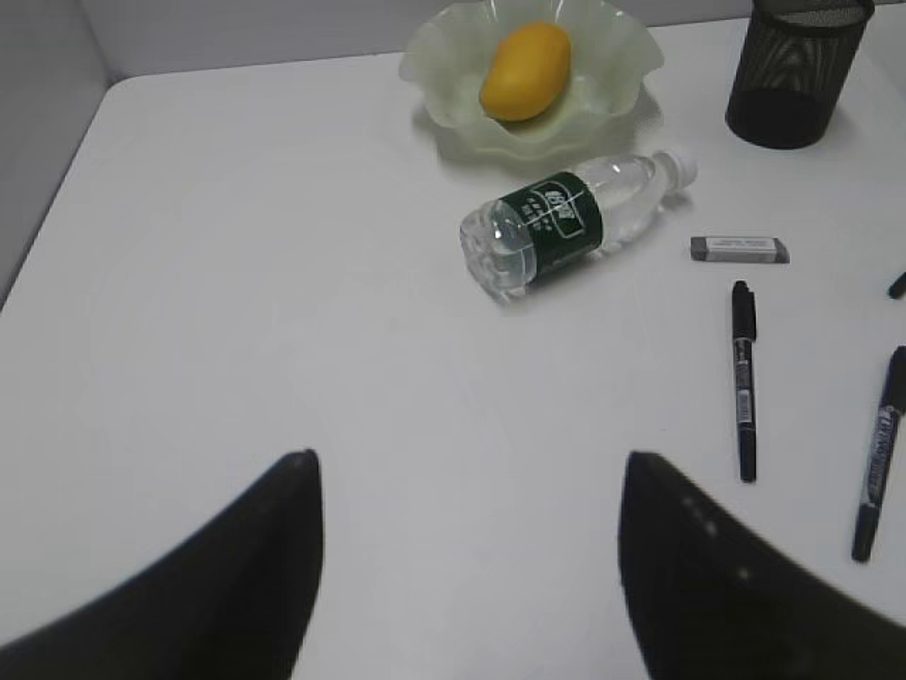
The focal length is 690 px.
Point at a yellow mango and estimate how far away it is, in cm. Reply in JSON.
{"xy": [527, 78], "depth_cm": 55.6}
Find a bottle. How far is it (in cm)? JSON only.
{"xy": [599, 204], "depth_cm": 44.9}
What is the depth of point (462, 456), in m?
0.388
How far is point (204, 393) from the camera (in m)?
0.429
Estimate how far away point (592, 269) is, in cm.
47.6
